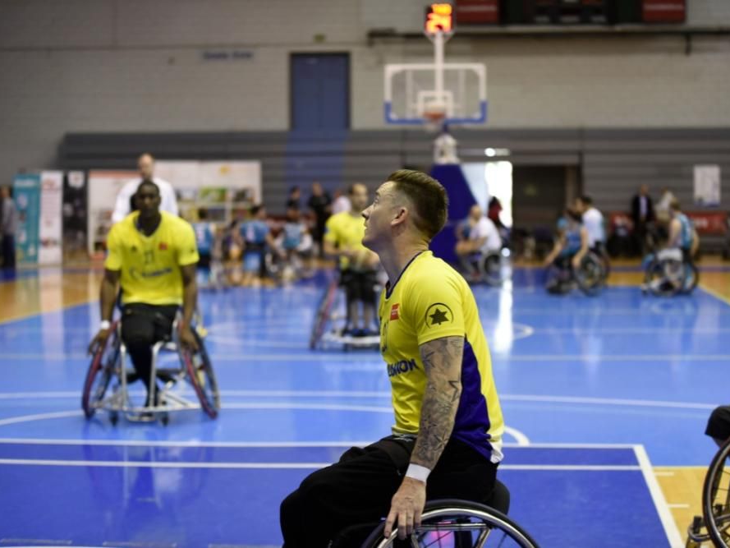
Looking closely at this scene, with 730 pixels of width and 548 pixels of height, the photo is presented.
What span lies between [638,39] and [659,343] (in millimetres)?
14965

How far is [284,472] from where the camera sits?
18.4ft

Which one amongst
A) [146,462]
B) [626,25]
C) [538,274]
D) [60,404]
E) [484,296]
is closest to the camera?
[146,462]

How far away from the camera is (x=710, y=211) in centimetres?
2389

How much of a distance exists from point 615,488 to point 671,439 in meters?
1.26

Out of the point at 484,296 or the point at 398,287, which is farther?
the point at 484,296

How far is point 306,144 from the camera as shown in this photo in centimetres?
2419

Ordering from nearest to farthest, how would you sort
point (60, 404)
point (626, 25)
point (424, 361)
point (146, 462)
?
1. point (424, 361)
2. point (146, 462)
3. point (60, 404)
4. point (626, 25)

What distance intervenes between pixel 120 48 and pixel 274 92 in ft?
11.8

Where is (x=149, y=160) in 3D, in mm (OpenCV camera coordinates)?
(-1738, -912, 8864)

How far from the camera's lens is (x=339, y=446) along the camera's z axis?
20.2 ft

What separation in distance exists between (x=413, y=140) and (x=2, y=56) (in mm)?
9434

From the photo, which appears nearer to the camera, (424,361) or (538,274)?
(424,361)

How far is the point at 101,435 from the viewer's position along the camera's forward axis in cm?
655

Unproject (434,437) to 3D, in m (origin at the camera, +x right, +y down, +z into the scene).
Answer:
(0.18, 0.42, 2.79)

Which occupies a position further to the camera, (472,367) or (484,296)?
(484,296)

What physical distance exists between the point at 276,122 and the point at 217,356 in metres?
15.1

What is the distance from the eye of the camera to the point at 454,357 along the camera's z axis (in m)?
2.82

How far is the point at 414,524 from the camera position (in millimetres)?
2717

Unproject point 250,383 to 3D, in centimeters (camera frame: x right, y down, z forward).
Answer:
(-88, 84, 849)

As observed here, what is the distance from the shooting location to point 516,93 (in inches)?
947

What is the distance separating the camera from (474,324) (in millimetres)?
2980

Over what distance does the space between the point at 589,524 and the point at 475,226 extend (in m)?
12.7
